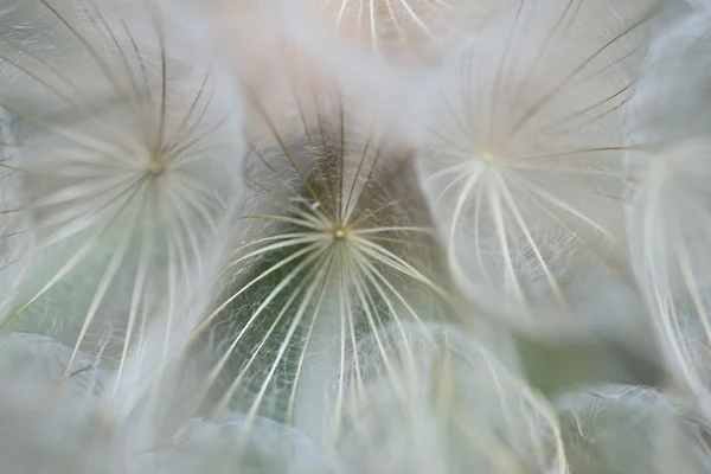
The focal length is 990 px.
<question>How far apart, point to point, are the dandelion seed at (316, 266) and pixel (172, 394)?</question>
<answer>It comes to 12 mm.</answer>
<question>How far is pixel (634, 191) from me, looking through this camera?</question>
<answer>Estimated at 60 mm.</answer>
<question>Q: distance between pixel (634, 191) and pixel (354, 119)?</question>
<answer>About 18 mm, straight-line.</answer>
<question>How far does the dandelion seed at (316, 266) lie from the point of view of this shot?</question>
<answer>Roughly 62 mm from the viewpoint.</answer>
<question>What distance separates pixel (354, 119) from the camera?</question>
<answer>Estimated at 62 mm.</answer>
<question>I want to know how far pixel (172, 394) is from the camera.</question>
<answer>That's 61 mm.</answer>
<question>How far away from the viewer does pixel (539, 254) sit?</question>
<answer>Around 61 mm.</answer>
